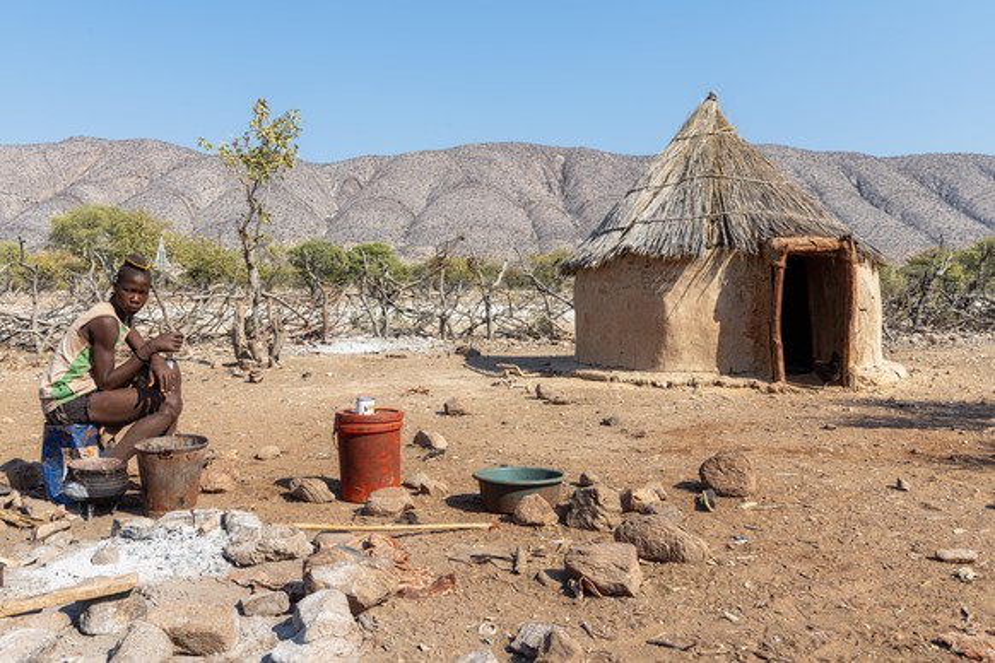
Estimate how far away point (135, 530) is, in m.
3.561
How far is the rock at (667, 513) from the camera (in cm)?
405.3
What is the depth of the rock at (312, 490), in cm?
451.6
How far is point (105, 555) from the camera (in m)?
3.337
